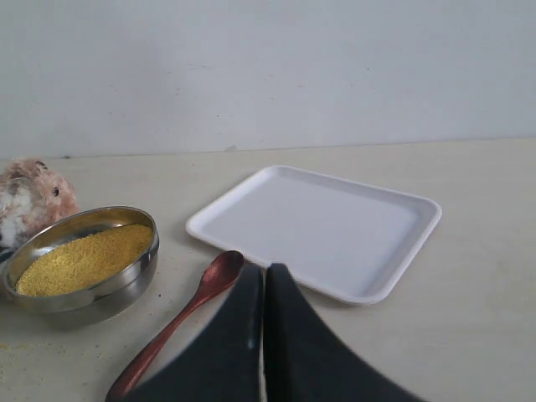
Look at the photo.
Q1. What is the lateral distance, with direction, from the gripper tips to the metal bowl near (x=92, y=305) in millimetres?
A1. left by 146

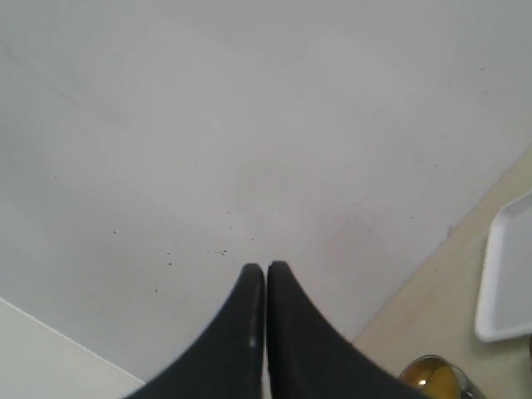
Q2. What is the lateral distance, with direction, from the gripper tips to the white tray near (x=503, y=317) in millimetres?
A2. right by 263

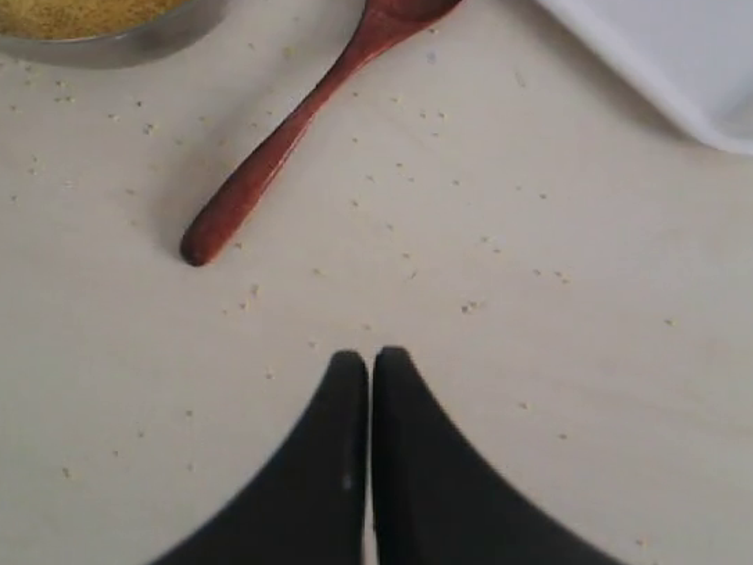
Q3. What is the lateral distance, with direction, from the gripper tips to the white tray near (x=695, y=2) in millimetres?
A3. right by 143

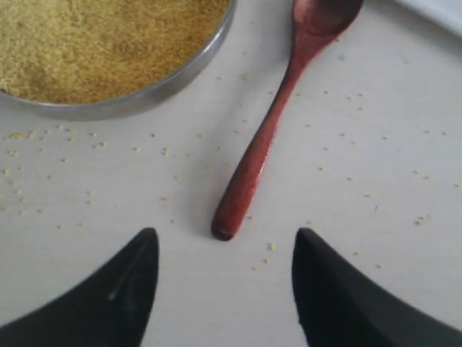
Q4. What is the lateral distance, with direction, from the gripper tips to the metal bowl near (x=138, y=101) in millimetres?
A4. left by 36

